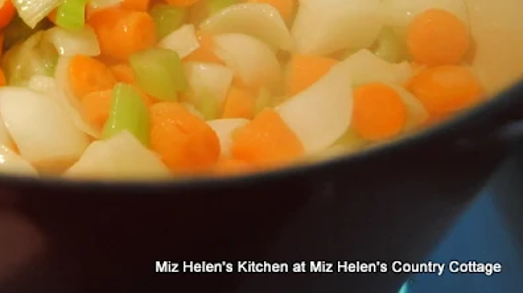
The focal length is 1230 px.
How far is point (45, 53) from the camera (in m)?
0.447
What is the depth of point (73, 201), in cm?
27.6
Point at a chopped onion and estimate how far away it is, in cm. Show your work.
Location: (119, 160)
Edge pixels: (71, 165), (161, 160)
Size in pixels = √((161 − 71)² + (165 − 160)²) = 90 px
Real size ≈ 2.7 cm
Depth = focal length × real size ÷ size in pixels = 1230 × 2.7 ÷ 90 = 36.9 cm
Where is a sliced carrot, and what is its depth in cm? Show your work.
Location: (267, 141)
Edge pixels: (233, 139), (301, 143)
Size in pixels = √((301 − 233)² + (143 − 139)²) = 68 px
Real size ≈ 2.2 cm
Depth = focal length × real size ÷ size in pixels = 1230 × 2.2 ÷ 68 = 39.8 cm
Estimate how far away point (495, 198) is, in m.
0.416
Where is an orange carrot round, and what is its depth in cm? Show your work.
Location: (182, 139)
Edge pixels: (151, 107), (211, 166)
Size in pixels = √((211 − 151)² + (166 − 107)²) = 84 px
Real size ≈ 2.6 cm
Depth = focal length × real size ÷ size in pixels = 1230 × 2.6 ÷ 84 = 38.1 cm
